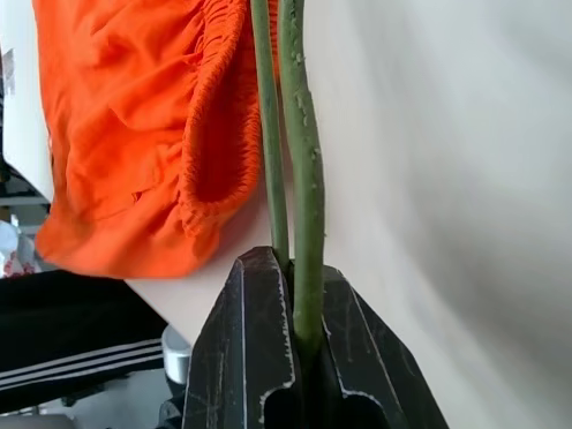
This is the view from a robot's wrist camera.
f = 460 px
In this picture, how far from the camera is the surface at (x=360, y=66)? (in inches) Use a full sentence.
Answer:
The surface at (x=360, y=66) lies at roughly 5.5 inches from the camera.
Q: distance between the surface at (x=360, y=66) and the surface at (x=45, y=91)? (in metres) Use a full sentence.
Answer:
The direct distance between the surface at (x=360, y=66) and the surface at (x=45, y=91) works out to 0.318 metres.
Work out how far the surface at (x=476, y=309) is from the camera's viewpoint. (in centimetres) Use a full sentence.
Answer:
The surface at (x=476, y=309) appears at a camera distance of 11.8 centimetres.
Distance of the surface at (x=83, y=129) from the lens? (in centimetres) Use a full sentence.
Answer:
In this image, the depth of the surface at (x=83, y=129) is roughly 24.1 centimetres.
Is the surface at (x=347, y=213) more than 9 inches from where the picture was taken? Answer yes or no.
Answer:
No
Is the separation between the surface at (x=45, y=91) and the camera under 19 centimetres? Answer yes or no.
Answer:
No
